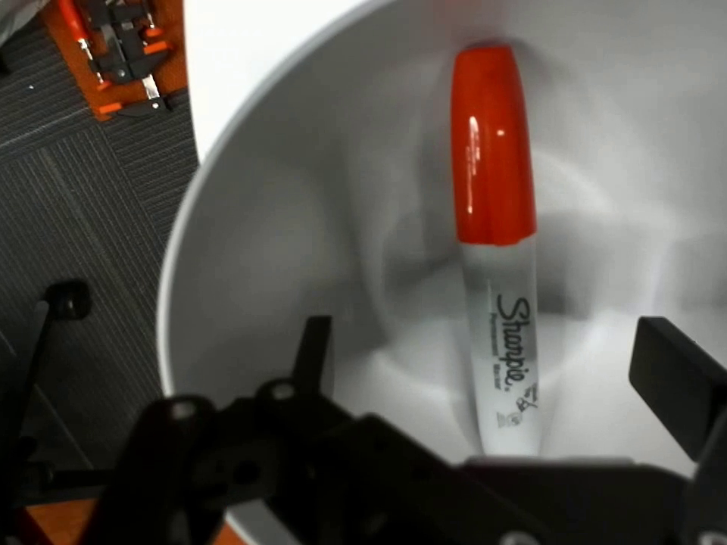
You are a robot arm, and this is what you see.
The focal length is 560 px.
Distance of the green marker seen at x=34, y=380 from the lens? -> No green marker visible
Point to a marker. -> x=498, y=227
